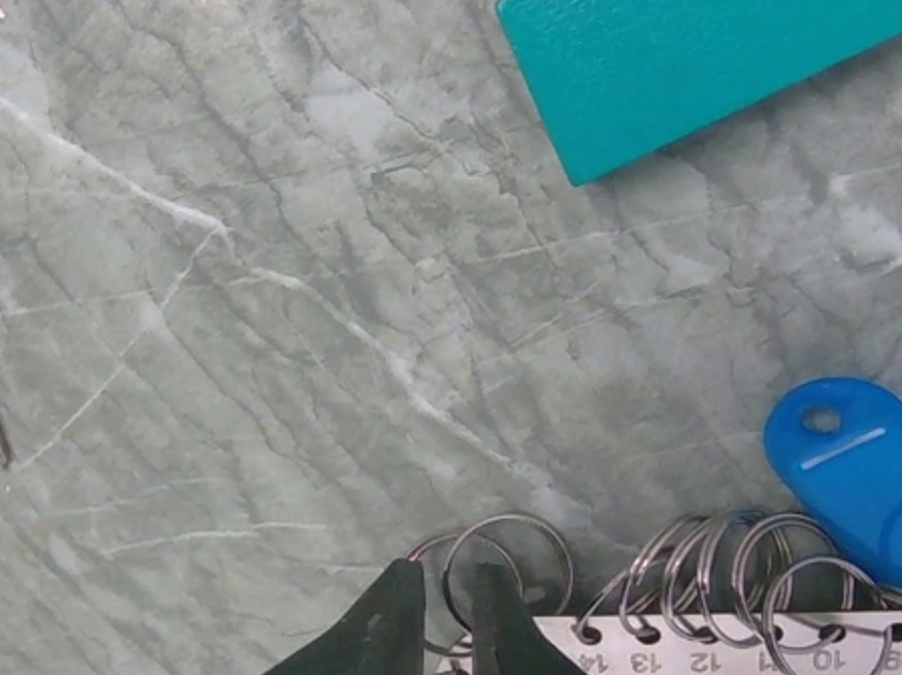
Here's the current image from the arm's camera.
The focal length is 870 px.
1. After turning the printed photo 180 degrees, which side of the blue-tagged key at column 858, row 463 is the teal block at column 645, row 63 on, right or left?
right
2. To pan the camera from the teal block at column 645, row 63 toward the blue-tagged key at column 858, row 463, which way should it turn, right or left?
right
